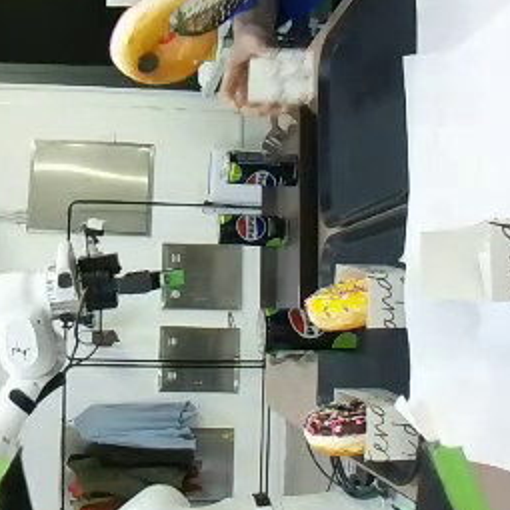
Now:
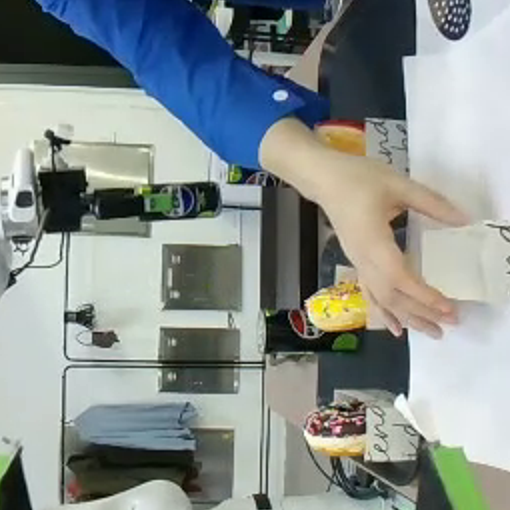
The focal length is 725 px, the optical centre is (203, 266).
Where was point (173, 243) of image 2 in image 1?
[173, 242]
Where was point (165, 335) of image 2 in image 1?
[165, 334]
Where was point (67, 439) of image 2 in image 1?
[67, 438]
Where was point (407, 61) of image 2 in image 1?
[407, 60]
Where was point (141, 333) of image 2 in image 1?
[141, 332]
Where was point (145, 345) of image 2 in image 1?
[145, 344]
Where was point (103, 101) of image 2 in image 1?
[104, 100]
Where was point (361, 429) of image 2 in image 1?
[360, 428]
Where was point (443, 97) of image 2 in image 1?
[443, 96]
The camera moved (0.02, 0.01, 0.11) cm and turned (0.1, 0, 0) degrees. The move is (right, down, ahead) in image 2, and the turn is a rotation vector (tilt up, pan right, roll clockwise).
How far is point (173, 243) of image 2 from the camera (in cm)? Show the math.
Match in image 1: (173, 242)
Lens distortion: small
With the camera's turn undone = (173, 242) rotated by (-0.1, 0, 0) degrees = (173, 243)
Disparity in x = 173 − 173 = 0 px, too small to triangulate
Estimated depth ≈ 418.4 cm
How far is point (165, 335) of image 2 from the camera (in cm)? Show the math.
Match in image 1: (165, 334)
Lens distortion: small
With the camera's turn undone = (165, 334) rotated by (-0.1, 0, 0) degrees = (165, 335)
Disparity in x = 165 − 165 = 0 px, too small to triangulate
Estimated depth ≈ 409.6 cm
